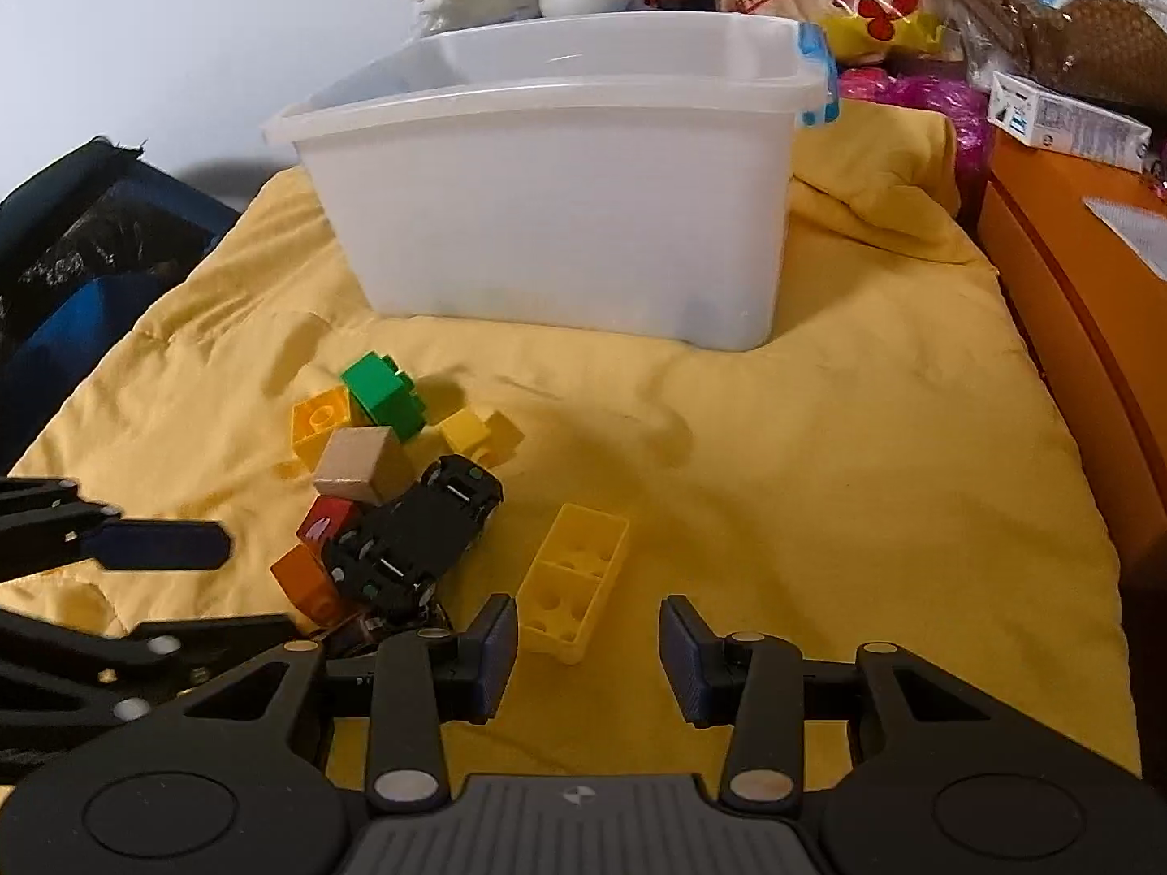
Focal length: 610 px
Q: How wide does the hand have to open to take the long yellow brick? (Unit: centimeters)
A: 2.7
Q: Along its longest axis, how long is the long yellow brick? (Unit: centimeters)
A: 5.2
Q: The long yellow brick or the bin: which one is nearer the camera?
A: long yellow brick
